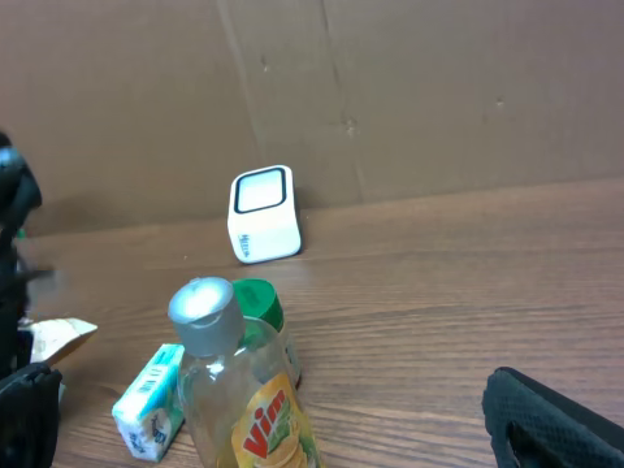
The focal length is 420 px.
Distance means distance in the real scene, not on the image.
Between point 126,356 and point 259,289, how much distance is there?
0.20 m

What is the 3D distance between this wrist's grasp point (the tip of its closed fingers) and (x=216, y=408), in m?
0.11

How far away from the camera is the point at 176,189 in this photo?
74.5 centimetres

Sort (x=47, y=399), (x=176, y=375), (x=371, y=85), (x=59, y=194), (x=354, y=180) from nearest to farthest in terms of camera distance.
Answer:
1. (x=47, y=399)
2. (x=176, y=375)
3. (x=371, y=85)
4. (x=354, y=180)
5. (x=59, y=194)

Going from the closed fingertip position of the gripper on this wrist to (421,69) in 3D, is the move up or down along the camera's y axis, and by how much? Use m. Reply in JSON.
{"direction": "up", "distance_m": 0.239}

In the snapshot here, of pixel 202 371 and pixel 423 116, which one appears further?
pixel 423 116

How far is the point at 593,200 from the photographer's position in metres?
0.50

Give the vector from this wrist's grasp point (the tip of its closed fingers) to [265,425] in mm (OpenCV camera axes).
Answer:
(-16, 57, 105)

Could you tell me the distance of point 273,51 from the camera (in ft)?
1.88

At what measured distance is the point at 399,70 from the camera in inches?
21.18

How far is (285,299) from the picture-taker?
461 mm

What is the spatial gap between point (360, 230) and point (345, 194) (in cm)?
10.1

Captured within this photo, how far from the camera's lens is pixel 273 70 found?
586mm

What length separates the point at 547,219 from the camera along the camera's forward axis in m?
0.48

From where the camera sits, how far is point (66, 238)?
843 millimetres

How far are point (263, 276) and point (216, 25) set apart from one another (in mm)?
357

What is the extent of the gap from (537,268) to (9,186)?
450 millimetres

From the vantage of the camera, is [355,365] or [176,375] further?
[355,365]

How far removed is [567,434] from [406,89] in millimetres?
528

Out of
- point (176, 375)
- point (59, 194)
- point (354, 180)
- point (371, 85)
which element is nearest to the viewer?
point (176, 375)

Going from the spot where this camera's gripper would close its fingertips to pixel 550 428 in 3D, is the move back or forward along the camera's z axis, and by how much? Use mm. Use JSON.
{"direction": "back", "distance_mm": 18}

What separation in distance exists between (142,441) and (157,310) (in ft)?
0.74

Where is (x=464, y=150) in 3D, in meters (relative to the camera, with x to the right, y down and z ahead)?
(0.199, -0.110, 0.564)

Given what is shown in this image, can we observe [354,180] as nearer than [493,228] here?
No

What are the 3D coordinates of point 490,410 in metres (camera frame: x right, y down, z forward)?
(0.040, 0.039, 0.096)

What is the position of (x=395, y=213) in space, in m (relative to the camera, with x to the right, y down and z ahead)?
(0.113, -0.028, 0.583)

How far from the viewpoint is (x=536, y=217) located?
493 millimetres
